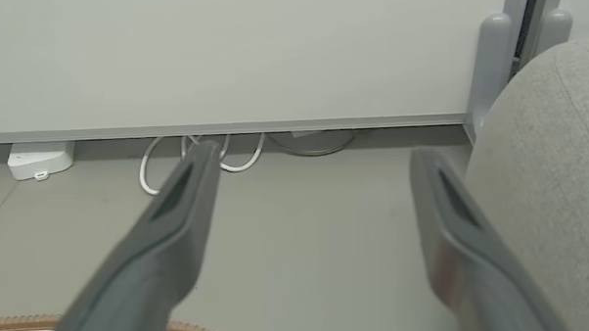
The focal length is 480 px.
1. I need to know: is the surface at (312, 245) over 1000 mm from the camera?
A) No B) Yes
A
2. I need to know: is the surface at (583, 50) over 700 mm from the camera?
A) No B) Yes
A
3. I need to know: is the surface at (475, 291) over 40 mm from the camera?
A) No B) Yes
B
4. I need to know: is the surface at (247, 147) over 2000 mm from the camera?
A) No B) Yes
A
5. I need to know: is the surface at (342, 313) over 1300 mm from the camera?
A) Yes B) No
B
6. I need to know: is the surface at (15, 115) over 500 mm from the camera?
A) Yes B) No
A
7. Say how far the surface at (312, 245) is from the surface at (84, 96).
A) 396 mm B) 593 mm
A
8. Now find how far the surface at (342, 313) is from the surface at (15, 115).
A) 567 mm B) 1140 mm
A
